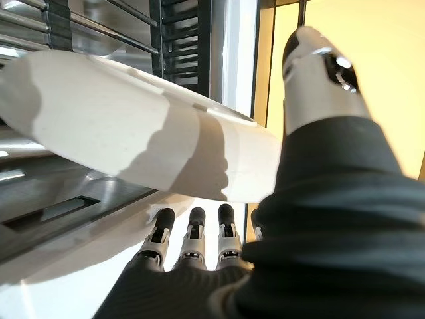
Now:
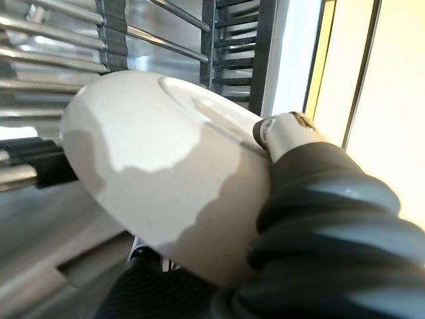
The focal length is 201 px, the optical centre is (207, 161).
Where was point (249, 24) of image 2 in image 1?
[192, 20]
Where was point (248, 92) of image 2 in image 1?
[196, 80]
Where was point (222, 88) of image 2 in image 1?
[175, 80]
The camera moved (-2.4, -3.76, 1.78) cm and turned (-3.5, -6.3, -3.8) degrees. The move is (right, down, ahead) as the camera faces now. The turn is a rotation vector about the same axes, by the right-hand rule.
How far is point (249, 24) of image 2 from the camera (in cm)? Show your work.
In image 1: (192, 20)
Lens distortion: small
With the camera's turn undone = (192, 20) rotated by (3.5, 6.3, 3.8) degrees = (224, 1)
Disparity in x = 224 − 249 = -25 px
Pixels from centre = 224 − 207 = 17 px
Depth = (focal length × move right − pixels from centre × move ahead) / disparity = (201 × (-2.4) − 17 × 1.78) / (-25) = (-482.4 − 30.26) / (-25) = -512.66 / (-25) = 20.5 cm
